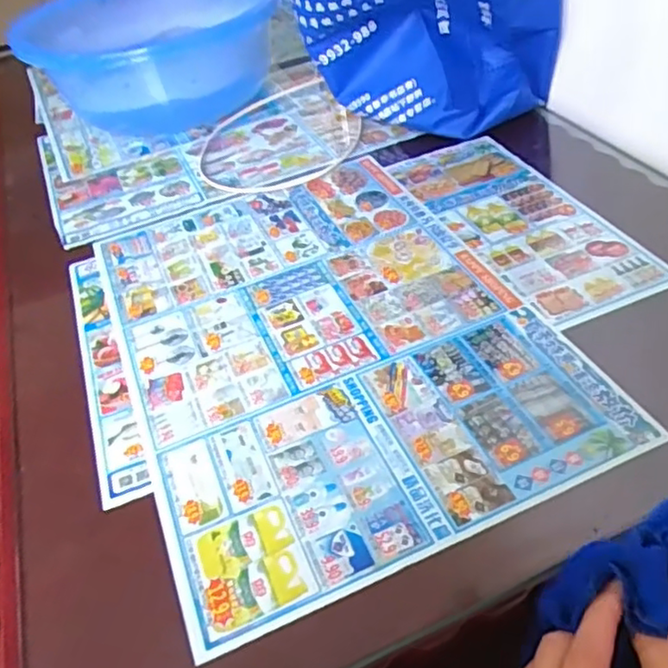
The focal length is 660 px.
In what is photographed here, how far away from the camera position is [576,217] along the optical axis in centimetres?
56.4

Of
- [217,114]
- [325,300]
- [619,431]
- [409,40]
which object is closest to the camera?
[619,431]

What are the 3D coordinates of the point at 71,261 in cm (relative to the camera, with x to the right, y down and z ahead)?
(-24.6, -6.8, 63.2)

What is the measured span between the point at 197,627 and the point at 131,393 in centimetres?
19.6

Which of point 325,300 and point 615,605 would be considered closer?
point 615,605

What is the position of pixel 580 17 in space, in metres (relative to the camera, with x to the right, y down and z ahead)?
(0.250, -0.320, 0.665)

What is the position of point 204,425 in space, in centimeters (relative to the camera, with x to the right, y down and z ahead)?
(-8.7, 6.2, 44.6)

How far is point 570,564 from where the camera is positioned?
1.070ft

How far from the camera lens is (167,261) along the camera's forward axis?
0.610 metres

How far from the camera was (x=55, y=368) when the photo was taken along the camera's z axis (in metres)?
0.515

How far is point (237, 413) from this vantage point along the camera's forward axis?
452mm

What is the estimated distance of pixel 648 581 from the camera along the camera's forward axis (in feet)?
1.013

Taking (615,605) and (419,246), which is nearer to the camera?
(615,605)

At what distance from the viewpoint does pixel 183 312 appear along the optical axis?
1.793 ft

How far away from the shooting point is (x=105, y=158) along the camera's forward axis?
2.649 ft

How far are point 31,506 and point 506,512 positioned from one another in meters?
0.291

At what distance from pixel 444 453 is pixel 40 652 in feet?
0.804

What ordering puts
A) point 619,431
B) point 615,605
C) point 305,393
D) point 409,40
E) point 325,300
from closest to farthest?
point 615,605 < point 619,431 < point 305,393 < point 325,300 < point 409,40

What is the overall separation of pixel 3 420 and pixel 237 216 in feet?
0.932

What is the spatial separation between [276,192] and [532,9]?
30.6 cm

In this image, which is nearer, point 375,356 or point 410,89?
point 375,356

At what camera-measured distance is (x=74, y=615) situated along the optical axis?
0.363 metres

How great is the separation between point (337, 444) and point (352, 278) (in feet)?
0.577
